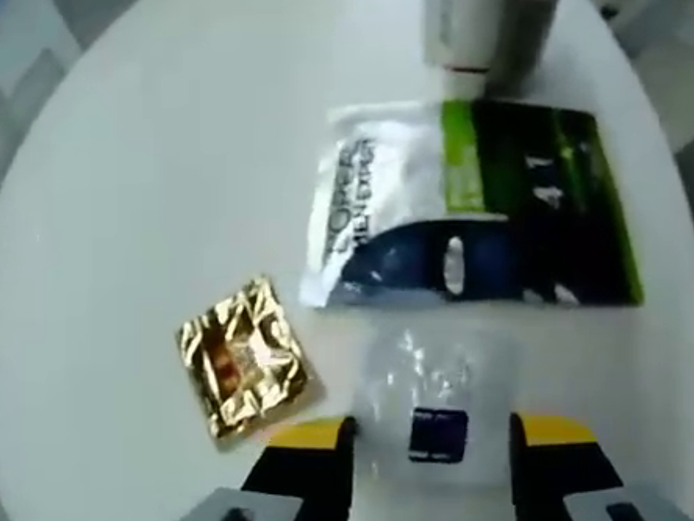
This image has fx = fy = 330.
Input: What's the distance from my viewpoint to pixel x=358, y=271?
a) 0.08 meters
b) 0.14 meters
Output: b) 0.14 meters
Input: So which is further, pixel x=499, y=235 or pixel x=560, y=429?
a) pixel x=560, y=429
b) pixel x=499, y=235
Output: b) pixel x=499, y=235
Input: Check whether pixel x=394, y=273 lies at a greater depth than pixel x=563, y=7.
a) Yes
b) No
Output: b) No
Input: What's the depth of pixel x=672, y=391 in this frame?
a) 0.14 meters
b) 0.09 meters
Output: b) 0.09 meters
